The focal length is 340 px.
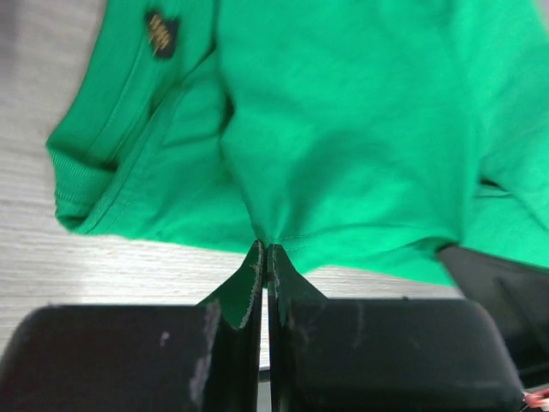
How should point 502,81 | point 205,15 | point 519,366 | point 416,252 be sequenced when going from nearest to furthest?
1. point 205,15
2. point 519,366
3. point 502,81
4. point 416,252

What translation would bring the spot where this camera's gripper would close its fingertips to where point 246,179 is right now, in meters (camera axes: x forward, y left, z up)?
(0.027, 0.012, 0.033)

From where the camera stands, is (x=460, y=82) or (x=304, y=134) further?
(x=460, y=82)

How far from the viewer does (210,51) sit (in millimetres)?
152

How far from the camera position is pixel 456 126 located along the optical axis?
21.9 centimetres

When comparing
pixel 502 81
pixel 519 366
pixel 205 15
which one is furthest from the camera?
pixel 502 81

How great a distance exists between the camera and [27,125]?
13.9 centimetres

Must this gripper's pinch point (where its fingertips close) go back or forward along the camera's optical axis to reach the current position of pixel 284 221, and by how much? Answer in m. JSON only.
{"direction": "forward", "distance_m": 0.046}

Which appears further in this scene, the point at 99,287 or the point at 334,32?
the point at 99,287

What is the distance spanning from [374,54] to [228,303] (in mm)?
161

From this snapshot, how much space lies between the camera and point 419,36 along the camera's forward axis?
186 millimetres

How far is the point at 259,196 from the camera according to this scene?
18.3cm

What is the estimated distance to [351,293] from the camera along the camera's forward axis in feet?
0.973

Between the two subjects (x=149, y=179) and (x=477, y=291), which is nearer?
(x=149, y=179)

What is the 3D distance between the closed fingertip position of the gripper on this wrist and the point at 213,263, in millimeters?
78

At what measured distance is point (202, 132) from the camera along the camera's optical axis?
16.0 cm

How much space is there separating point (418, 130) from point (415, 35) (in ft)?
0.179

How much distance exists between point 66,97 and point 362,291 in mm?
262

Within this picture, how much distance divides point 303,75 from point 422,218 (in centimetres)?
12.1

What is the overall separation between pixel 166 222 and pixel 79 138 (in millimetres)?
55

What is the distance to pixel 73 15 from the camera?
12.7 cm

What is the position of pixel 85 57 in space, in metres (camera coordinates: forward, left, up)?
(0.135, 0.077, 0.061)

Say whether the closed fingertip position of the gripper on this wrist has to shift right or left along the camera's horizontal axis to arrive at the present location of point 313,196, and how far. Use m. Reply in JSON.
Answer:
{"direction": "right", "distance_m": 0.025}

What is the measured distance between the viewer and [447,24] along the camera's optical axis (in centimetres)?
18.8

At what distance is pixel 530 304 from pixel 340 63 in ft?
0.583

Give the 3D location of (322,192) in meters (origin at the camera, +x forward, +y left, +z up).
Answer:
(0.194, -0.027, 0.009)

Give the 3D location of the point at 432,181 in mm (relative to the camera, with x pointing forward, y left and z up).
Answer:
(221, -104, 17)
